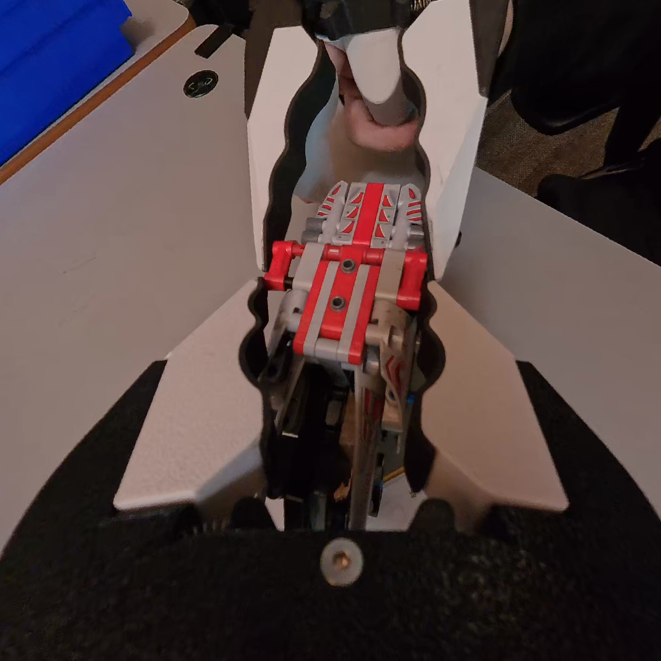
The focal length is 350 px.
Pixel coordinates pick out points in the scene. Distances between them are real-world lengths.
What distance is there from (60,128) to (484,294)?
0.433 m

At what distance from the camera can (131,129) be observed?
33.2 centimetres

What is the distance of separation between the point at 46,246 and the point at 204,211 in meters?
0.143

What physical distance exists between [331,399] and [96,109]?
15.73 inches

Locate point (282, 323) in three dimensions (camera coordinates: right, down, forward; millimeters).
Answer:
(-17, -3, 129)

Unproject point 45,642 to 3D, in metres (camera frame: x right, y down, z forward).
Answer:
(-0.036, 0.040, 0.049)

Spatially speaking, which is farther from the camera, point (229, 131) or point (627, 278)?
point (229, 131)

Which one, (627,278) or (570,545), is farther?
(627,278)

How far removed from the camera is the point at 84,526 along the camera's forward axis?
0.061m

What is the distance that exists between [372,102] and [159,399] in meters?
0.162

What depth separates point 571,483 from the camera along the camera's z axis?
2.49 inches

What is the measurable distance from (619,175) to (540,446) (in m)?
0.369

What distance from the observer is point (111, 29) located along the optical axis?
1.135 ft

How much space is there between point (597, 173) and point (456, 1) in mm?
396

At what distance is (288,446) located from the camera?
0.126 m

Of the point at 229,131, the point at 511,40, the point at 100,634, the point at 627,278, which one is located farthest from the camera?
the point at 229,131

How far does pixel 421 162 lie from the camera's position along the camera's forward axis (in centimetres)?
13.0

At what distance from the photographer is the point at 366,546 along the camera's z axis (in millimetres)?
53

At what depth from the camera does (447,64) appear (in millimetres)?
122

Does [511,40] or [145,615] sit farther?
[511,40]

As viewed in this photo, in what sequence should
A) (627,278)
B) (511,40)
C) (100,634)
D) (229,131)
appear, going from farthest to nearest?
1. (229,131)
2. (511,40)
3. (627,278)
4. (100,634)

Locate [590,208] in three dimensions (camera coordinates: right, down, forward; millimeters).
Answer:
(237, -110, 305)

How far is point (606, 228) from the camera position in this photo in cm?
29.1
